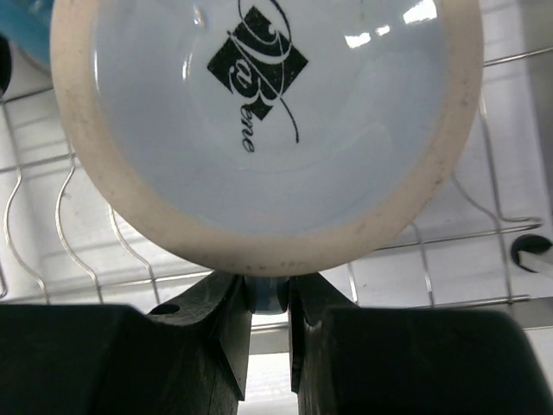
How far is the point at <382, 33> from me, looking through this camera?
7.8 cm.
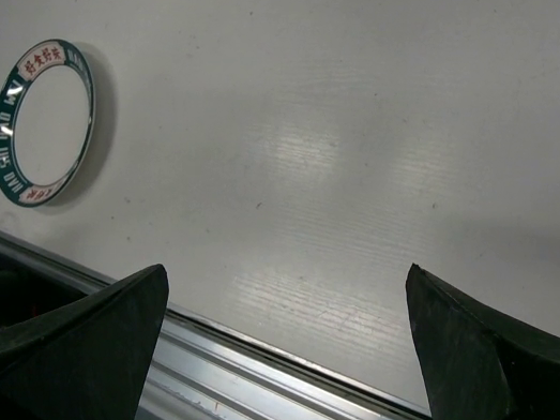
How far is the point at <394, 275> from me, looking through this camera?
30.0 cm.
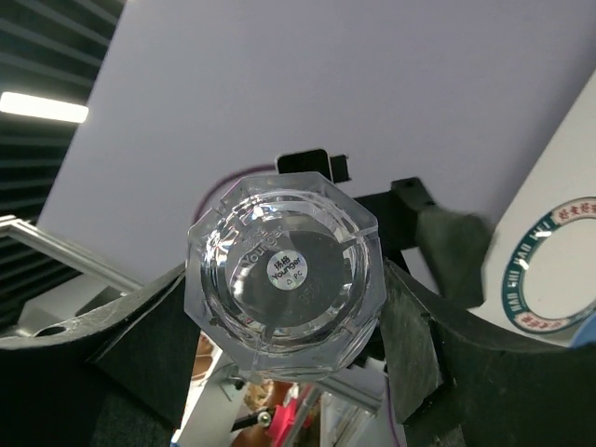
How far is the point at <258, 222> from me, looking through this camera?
11.7 cm.
